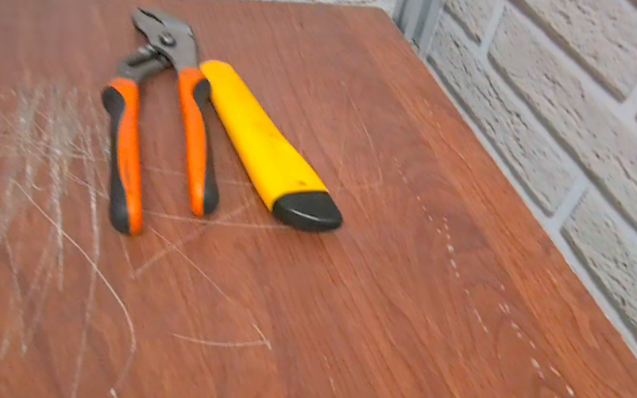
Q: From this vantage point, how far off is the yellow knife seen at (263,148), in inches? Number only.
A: 12
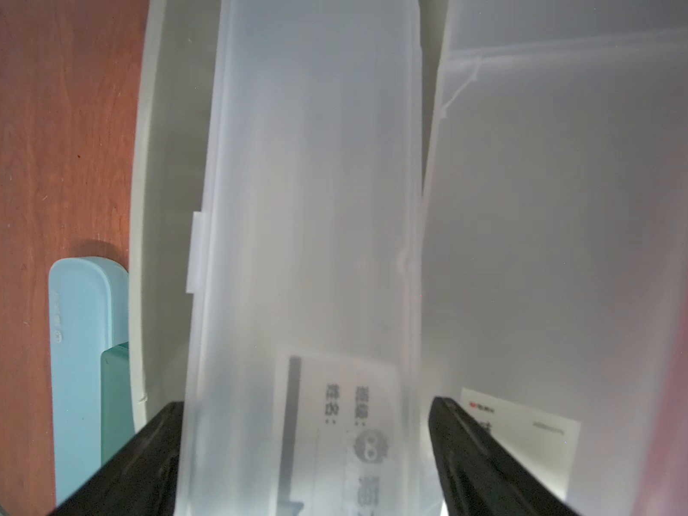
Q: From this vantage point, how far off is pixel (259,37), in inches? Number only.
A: 4
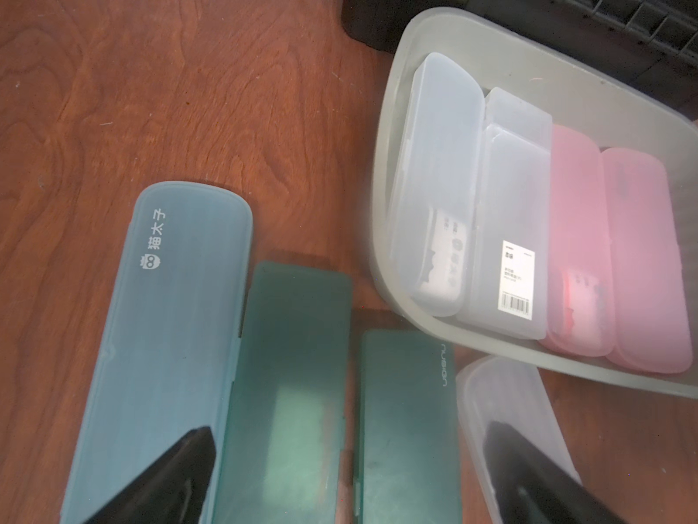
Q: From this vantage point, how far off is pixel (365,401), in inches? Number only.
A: 7
